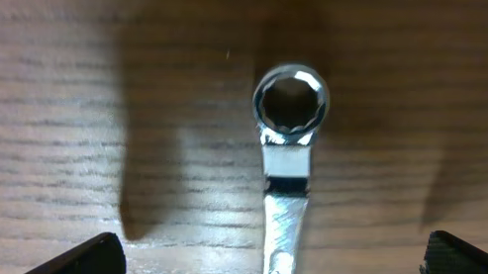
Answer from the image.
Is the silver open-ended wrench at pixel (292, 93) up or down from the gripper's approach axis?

up

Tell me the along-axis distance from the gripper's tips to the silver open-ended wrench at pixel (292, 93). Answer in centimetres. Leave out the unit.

0.8

